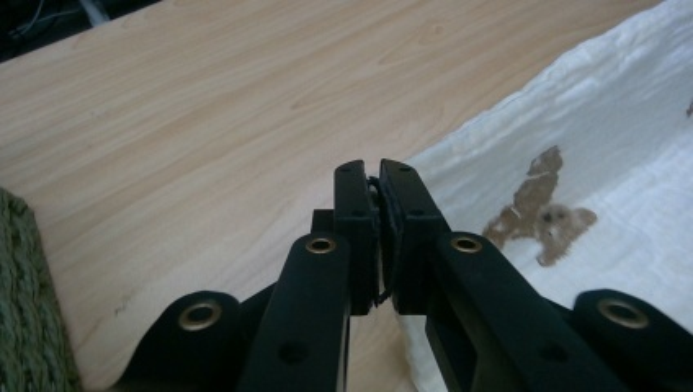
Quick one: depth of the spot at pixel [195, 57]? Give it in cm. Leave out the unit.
27.6
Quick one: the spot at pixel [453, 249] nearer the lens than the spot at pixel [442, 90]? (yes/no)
yes
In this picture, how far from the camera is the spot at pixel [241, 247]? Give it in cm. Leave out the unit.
19.5
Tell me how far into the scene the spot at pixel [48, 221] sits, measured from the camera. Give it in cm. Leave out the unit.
20.6
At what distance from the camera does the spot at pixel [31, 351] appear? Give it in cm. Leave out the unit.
15.1
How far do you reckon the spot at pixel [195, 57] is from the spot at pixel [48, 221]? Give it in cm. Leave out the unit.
15.2
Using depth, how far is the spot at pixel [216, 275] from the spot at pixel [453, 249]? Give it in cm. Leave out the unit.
15.0
